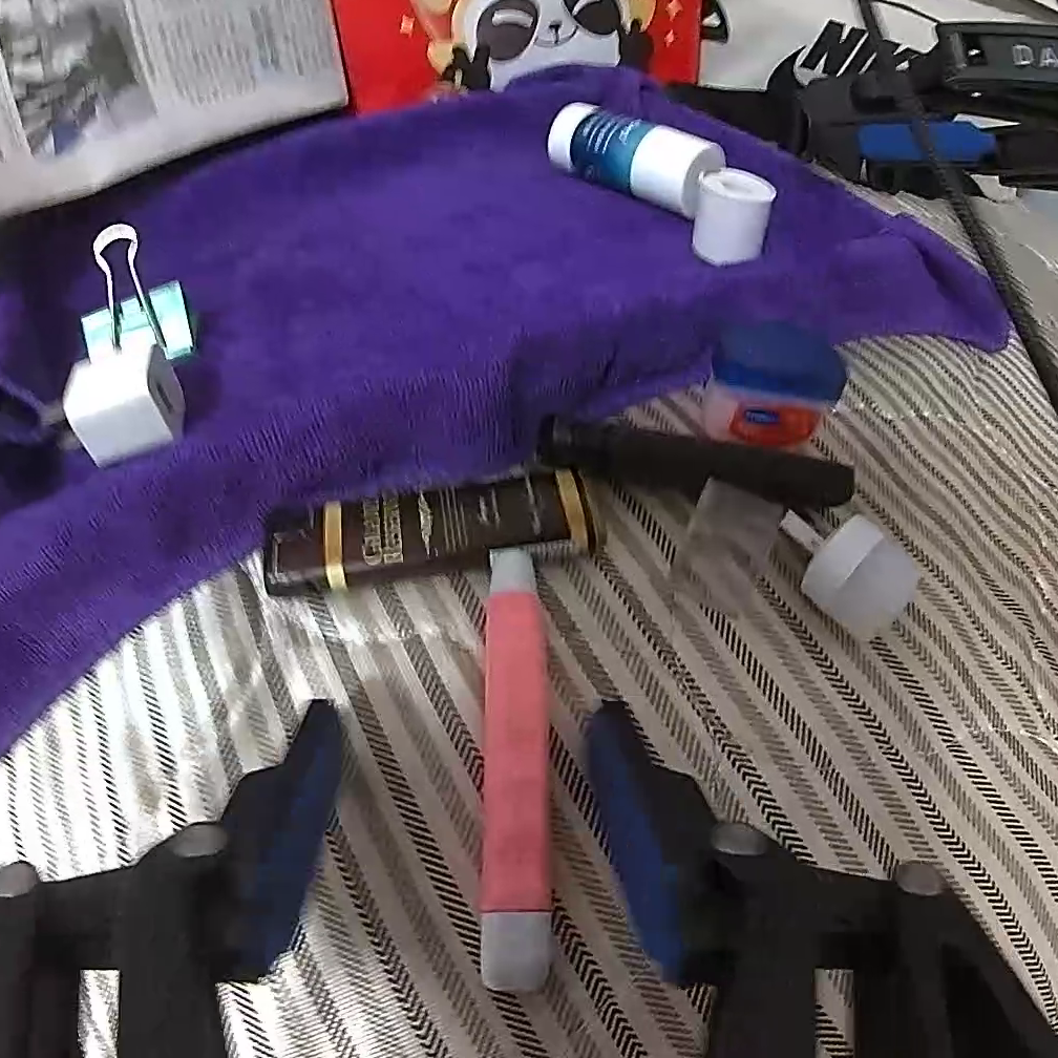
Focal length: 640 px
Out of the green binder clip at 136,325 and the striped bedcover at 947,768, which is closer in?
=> the striped bedcover
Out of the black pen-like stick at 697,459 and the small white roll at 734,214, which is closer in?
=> the black pen-like stick
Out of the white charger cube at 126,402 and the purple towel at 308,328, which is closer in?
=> the white charger cube
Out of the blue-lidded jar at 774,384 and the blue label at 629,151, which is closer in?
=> the blue-lidded jar
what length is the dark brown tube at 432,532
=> 77 mm
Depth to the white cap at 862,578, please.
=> 120 mm
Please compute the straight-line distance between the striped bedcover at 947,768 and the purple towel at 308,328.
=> 227 mm
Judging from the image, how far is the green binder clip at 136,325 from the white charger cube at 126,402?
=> 55 mm
